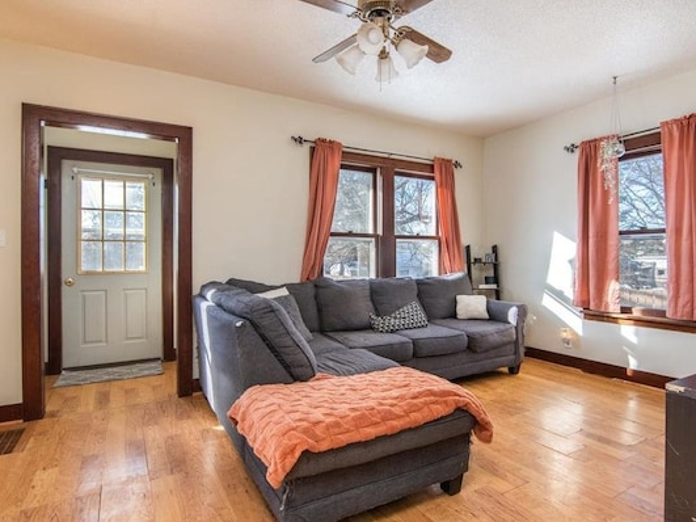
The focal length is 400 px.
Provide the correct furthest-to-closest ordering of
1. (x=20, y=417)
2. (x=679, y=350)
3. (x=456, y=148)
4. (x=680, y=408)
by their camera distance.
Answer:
(x=456, y=148)
(x=679, y=350)
(x=20, y=417)
(x=680, y=408)

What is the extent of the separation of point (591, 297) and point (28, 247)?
4.61 metres

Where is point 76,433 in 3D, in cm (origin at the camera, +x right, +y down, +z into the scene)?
(-170, 108, 255)

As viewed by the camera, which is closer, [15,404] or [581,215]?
[15,404]

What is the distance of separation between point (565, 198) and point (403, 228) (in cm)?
170

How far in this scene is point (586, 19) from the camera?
2.42 meters

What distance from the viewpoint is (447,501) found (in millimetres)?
1827

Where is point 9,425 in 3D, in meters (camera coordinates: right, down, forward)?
(-2.22, 1.08, 2.68)

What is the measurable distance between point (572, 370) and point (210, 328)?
3493 millimetres

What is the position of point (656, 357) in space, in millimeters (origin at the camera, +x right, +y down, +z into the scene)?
(2639, 824, 3401)

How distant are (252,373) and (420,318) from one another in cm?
204

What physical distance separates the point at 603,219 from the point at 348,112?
264 centimetres

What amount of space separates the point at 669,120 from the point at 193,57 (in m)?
3.82

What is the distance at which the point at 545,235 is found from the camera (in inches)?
170

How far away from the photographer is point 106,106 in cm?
301

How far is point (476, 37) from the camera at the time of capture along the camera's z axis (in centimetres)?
263

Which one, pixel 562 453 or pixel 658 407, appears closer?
pixel 562 453

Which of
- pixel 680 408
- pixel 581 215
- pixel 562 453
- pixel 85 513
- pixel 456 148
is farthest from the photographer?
pixel 456 148

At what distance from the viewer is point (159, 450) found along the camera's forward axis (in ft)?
7.64

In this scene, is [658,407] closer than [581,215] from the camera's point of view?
Yes

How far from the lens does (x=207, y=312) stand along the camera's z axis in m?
2.52

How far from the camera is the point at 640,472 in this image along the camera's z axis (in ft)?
6.73

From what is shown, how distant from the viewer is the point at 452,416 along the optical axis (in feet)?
5.93
